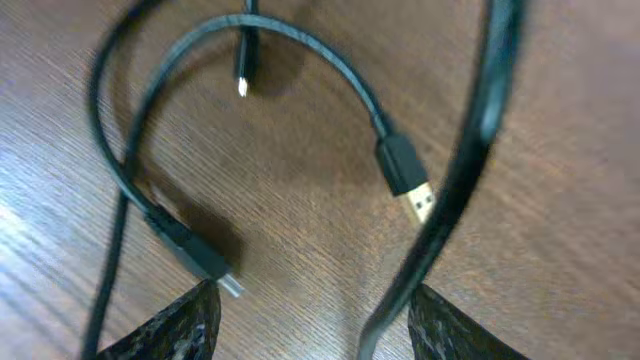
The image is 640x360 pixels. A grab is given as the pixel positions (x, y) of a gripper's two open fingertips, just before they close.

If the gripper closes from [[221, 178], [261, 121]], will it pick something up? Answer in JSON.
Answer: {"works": false, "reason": "misses"}

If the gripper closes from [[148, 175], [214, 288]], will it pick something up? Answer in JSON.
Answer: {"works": false, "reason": "slips"}

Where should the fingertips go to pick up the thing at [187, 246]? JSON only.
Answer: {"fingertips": [[125, 227], [173, 180]]}

